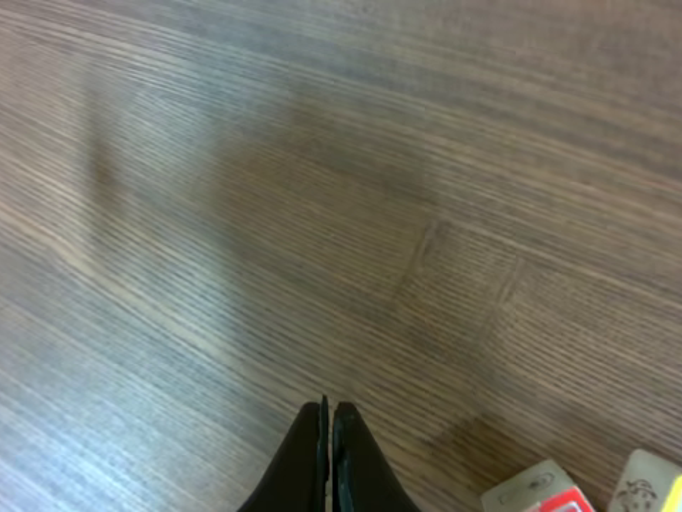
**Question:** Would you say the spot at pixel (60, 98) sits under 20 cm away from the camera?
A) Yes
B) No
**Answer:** B) No

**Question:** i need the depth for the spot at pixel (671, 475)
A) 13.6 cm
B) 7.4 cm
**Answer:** A) 13.6 cm

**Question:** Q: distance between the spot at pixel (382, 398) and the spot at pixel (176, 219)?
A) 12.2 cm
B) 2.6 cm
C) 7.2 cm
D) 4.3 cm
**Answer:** A) 12.2 cm

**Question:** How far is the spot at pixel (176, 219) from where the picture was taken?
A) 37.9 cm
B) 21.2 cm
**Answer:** B) 21.2 cm

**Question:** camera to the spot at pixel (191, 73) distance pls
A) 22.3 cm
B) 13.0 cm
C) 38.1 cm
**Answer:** A) 22.3 cm

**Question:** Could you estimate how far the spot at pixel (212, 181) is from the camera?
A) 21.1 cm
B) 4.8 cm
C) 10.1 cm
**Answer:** A) 21.1 cm

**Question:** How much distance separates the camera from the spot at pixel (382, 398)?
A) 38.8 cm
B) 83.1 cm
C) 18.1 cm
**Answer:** C) 18.1 cm

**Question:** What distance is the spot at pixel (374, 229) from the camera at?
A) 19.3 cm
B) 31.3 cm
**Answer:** A) 19.3 cm

